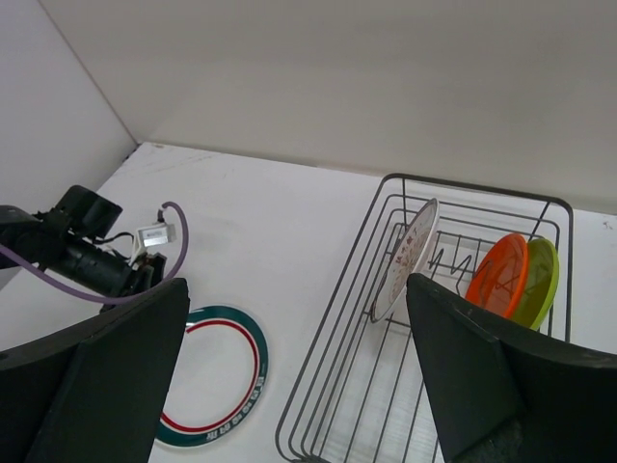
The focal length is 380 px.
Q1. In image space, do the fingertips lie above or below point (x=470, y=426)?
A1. Above

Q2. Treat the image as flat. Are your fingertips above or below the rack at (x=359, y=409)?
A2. Above

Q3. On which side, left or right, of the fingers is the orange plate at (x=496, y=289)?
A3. Right

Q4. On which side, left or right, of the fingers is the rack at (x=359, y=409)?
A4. Right

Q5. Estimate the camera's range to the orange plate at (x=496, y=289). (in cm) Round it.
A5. 45 cm

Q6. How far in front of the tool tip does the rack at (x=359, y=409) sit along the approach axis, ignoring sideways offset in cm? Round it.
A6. 6 cm

